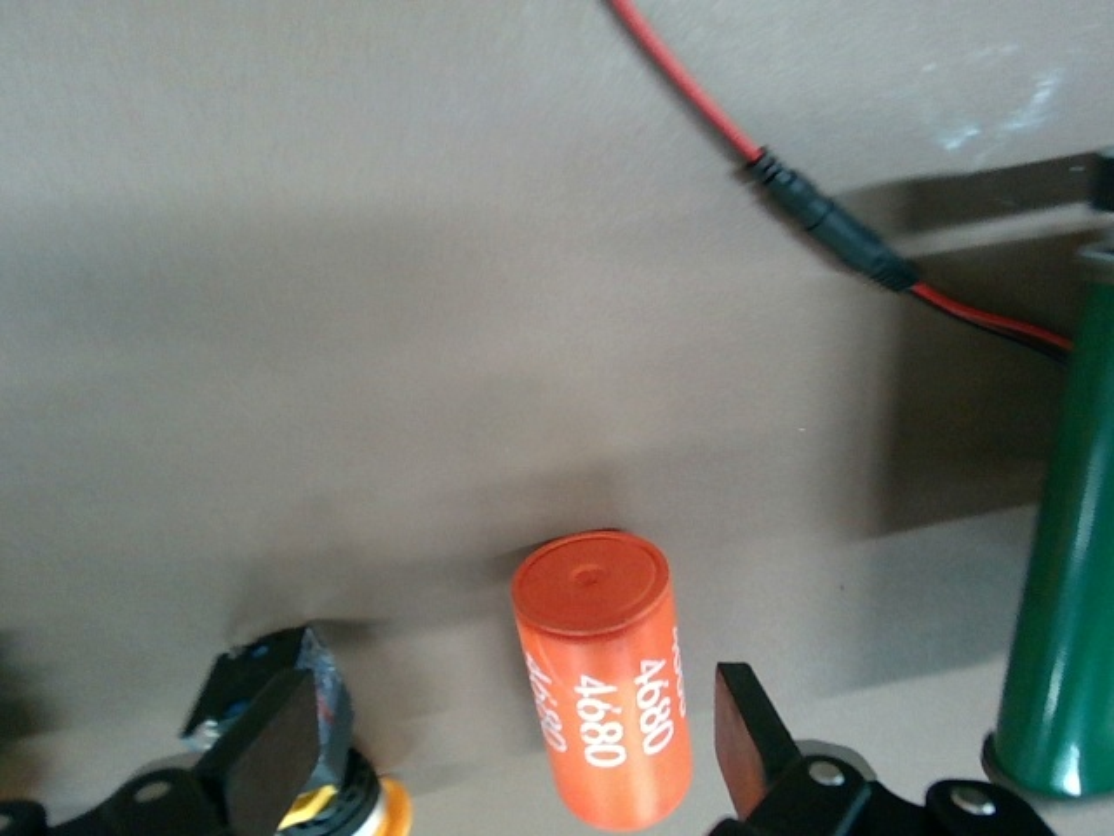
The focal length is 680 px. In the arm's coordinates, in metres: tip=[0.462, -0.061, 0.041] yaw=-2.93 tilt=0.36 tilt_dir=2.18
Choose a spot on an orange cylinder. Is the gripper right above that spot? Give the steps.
Orange cylinder: at (594, 593)
Where the gripper would land: (510, 606)
Offset right in the picture ≈ 0.023 m
Offset up in the picture ≈ 0.004 m
Picture right, in the arm's axes = (cos(yaw), sin(yaw)) = (cos(-2.93), sin(-2.93)) = (-0.978, -0.210)
Picture up, in the arm's axes = (-sin(yaw), cos(yaw)) = (0.210, -0.978)
Move = offset right × picture right + offset up × picture up = 0.023 × (-0.978, -0.210) + 0.004 × (0.210, -0.978) = (-0.022, -0.009) m
New position = tip + move = (0.462, -0.061) + (-0.022, -0.009) = (0.440, -0.070) m
Distance to move = √((-0.022)² + (-0.009)²) = 0.024 m
Lined up (within 0.02 m)? 0.024 ≥ 0.02, so no
